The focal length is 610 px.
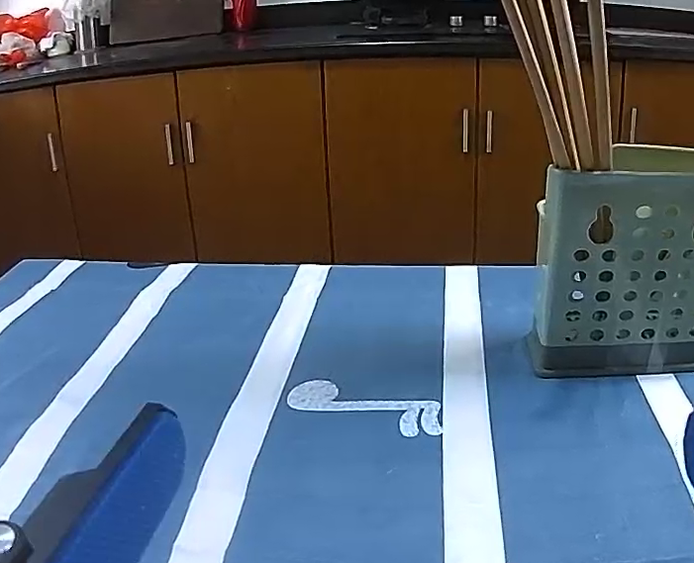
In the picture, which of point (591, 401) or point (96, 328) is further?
point (96, 328)

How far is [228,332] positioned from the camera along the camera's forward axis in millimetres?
471

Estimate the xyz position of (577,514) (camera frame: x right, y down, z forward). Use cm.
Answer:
(11.4, 12.1, 27.9)

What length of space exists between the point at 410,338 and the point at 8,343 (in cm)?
33.6

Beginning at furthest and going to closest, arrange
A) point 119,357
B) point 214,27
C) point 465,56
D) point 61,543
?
point 214,27, point 465,56, point 119,357, point 61,543

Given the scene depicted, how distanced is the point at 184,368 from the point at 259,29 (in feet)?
5.536

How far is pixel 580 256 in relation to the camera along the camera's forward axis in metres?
0.352

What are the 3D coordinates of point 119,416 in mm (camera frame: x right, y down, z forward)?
(-153, 89, 379)

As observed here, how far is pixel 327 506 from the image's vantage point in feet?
0.998

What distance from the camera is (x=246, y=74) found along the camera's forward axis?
1.459 m

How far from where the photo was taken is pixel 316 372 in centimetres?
41.8

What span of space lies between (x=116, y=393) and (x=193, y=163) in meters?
1.257

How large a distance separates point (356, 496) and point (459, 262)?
54.01 inches

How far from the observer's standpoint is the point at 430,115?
4.822ft

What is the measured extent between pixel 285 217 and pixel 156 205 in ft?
1.212

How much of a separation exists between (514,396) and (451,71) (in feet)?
3.957

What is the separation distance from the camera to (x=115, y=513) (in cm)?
9.3

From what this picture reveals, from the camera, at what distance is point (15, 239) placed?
1.724 m

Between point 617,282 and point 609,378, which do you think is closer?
point 617,282

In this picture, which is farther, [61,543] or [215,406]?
[215,406]

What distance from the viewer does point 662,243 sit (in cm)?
33.8

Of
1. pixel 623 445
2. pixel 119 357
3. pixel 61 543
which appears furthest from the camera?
pixel 119 357

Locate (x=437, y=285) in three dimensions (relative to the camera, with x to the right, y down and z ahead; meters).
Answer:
(0.078, 0.004, 0.523)
